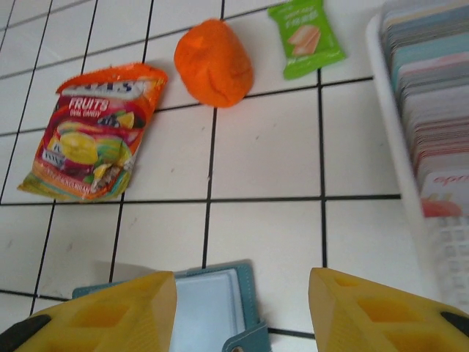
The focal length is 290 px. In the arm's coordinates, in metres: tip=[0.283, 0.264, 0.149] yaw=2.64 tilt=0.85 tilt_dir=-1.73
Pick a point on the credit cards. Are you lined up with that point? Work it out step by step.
Credit cards: pixel (439, 96)
Where the gripper would land if lowered vertically: (307, 279)
Error right in the picture ≈ 0.093 m
Error up in the picture ≈ 0.099 m
Picture right, in the arm's axes = (cos(yaw), sin(yaw)) = (cos(2.64), sin(2.64)) = (-0.877, 0.481)
Picture up, in the arm's axes = (-sin(yaw), cos(yaw)) = (-0.481, -0.877)
Move = error right × picture right + error up × picture up = 0.093 × (-0.877, 0.481) + 0.099 × (-0.481, -0.877) = (-0.129, -0.042) m
New position = tip + move = (0.283, 0.264) + (-0.129, -0.042) = (0.154, 0.222) m
Length of the move = √((-0.129)² + (-0.042)²) = 0.136 m
Lined up (within 0.02 m)? 0.136 ≥ 0.02, so no
